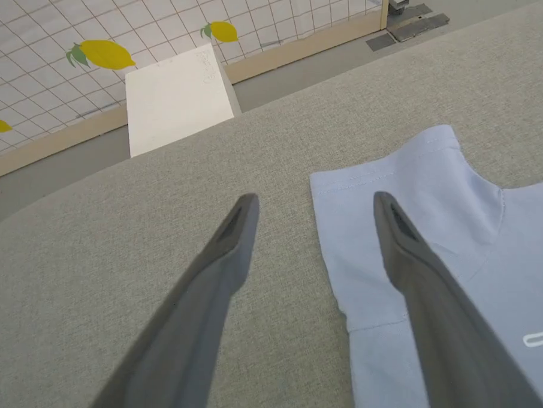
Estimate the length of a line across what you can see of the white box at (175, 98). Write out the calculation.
Real size ≈ 22.1 cm
Edges: (127, 116), (227, 79)
Apparent size = √((227 − 127)² + (116 − 79)²) = 107 px
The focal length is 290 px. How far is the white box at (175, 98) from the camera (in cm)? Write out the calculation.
Depth = focal length × real size ÷ apparent size = 290 × 22.1 ÷ 107 = 59.9 cm
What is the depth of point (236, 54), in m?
0.70
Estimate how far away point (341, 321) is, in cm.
17.9
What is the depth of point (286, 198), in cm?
22.5
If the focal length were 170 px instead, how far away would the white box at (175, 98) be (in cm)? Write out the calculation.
Depth = focal length × real size ÷ apparent size = 170 × 22.1 ÷ 107 = 35.1 cm
